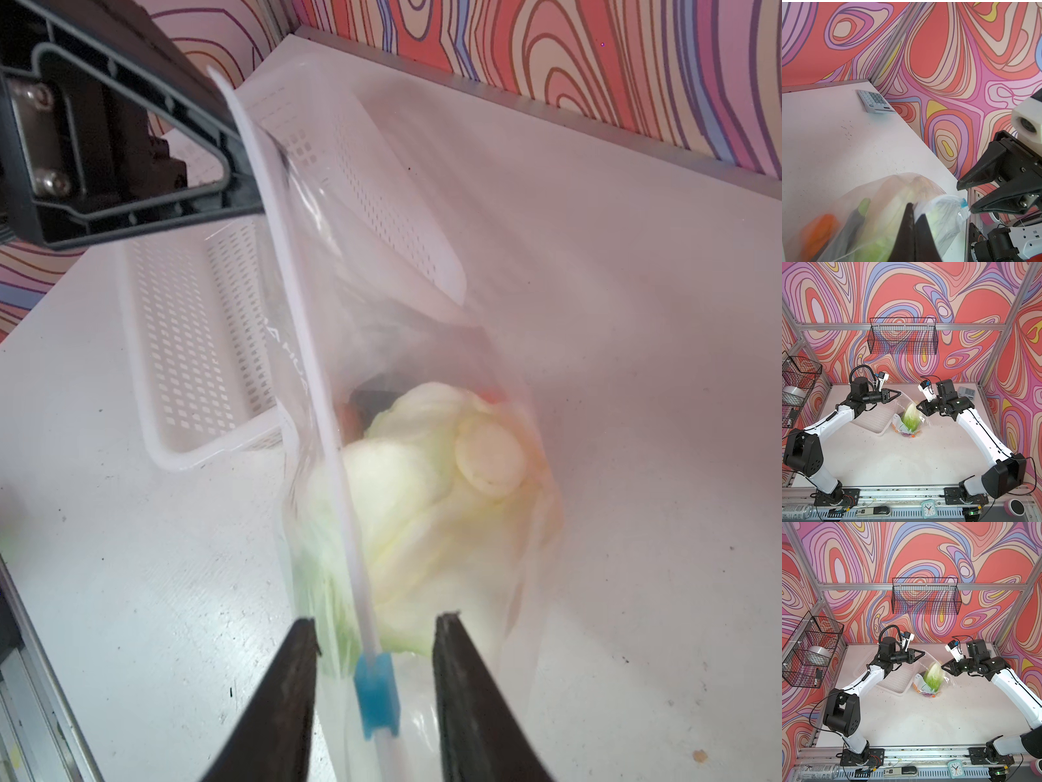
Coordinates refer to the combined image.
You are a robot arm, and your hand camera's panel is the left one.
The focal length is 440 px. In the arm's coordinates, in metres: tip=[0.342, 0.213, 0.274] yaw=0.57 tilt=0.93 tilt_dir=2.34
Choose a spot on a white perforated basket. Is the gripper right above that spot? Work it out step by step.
White perforated basket: pixel (193, 340)
Spot straight below the gripper: (382, 635)
Error right in the picture ≈ -0.235 m
Error up in the picture ≈ 0.229 m
Picture right, in the arm's axes = (cos(yaw), sin(yaw)) = (cos(0.57), sin(0.57)) = (0.842, 0.540)
Picture up, in the arm's axes = (-sin(yaw), cos(yaw)) = (-0.540, 0.842)
Move = error right × picture right + error up × picture up = -0.235 × (0.842, 0.540) + 0.229 × (-0.540, 0.842) = (-0.322, 0.066) m
New position = tip + move = (0.342, 0.213) + (-0.322, 0.066) = (0.020, 0.279) m
Distance to move = √((-0.322)² + 0.066²) = 0.329 m
Lined up (within 0.02 m)? 0.329 ≥ 0.02, so no
